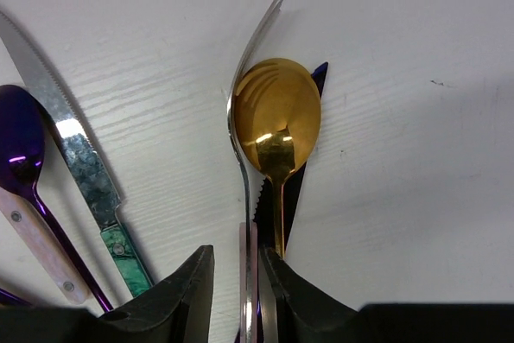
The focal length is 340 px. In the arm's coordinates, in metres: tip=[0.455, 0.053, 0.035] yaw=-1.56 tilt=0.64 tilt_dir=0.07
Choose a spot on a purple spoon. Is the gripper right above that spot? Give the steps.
Purple spoon: at (9, 130)
Where the gripper would land: (237, 235)
Gap right in the picture ≈ -0.108 m
Gap up in the picture ≈ 0.054 m
Picture right, in the arm's axes = (cos(yaw), sin(yaw)) = (cos(-1.56), sin(-1.56)) = (0.011, -1.000)
Picture up, in the arm's axes = (-sin(yaw), cos(yaw)) = (1.000, 0.011)
Move = gap right * picture right + gap up * picture up = -0.108 * (0.011, -1.000) + 0.054 * (1.000, 0.011) = (0.053, 0.109) m
Target = tip + move = (0.455, 0.053) + (0.053, 0.109) = (0.508, 0.162) m
Distance to move = sqrt(0.053^2 + 0.109^2) = 0.121 m
Lined up (within 0.02 m)? 0.121 >= 0.02, so no
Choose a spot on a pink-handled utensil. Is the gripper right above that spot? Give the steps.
Pink-handled utensil: at (243, 259)
Where the gripper would land: (237, 235)
Gap right in the picture ≈ 0.002 m
Gap up in the picture ≈ -0.013 m
Picture right, in the arm's axes = (cos(yaw), sin(yaw)) = (cos(-1.56), sin(-1.56)) = (0.011, -1.000)
Picture up, in the arm's axes = (-sin(yaw), cos(yaw)) = (1.000, 0.011)
Move = gap right * picture right + gap up * picture up = 0.002 * (0.011, -1.000) + (-0.013) * (1.000, 0.011) = (-0.013, -0.002) m
Target = tip + move = (0.455, 0.053) + (-0.013, -0.002) = (0.442, 0.051) m
Distance to move = sqrt((-0.013)^2 + (-0.002)^2) = 0.013 m
Lined up (within 0.02 m)? 0.013 < 0.02, so yes
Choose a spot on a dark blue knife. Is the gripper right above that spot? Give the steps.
Dark blue knife: at (294, 194)
Where the gripper would land: (237, 235)
Gap right in the picture ≈ 0.028 m
Gap up in the picture ≈ 0.021 m
Picture right, in the arm's axes = (cos(yaw), sin(yaw)) = (cos(-1.56), sin(-1.56)) = (0.011, -1.000)
Picture up, in the arm's axes = (-sin(yaw), cos(yaw)) = (1.000, 0.011)
Move = gap right * picture right + gap up * picture up = 0.028 * (0.011, -1.000) + 0.021 * (1.000, 0.011) = (0.021, -0.028) m
Target = tip + move = (0.455, 0.053) + (0.021, -0.028) = (0.476, 0.025) m
Distance to move = sqrt(0.021^2 + (-0.028)^2) = 0.035 m
Lined up (within 0.02 m)? 0.035 >= 0.02, so no
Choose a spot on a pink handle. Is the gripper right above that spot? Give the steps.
Pink handle: at (34, 242)
Where the gripper would land: (237, 235)
Gap right in the picture ≈ -0.108 m
Gap up in the picture ≈ -0.004 m
Picture right, in the arm's axes = (cos(yaw), sin(yaw)) = (cos(-1.56), sin(-1.56)) = (0.011, -1.000)
Picture up, in the arm's axes = (-sin(yaw), cos(yaw)) = (1.000, 0.011)
Move = gap right * picture right + gap up * picture up = -0.108 * (0.011, -1.000) + (-0.004) * (1.000, 0.011) = (-0.005, 0.108) m
Target = tip + move = (0.455, 0.053) + (-0.005, 0.108) = (0.450, 0.161) m
Distance to move = sqrt((-0.005)^2 + 0.108^2) = 0.108 m
Lined up (within 0.02 m)? 0.108 >= 0.02, so no
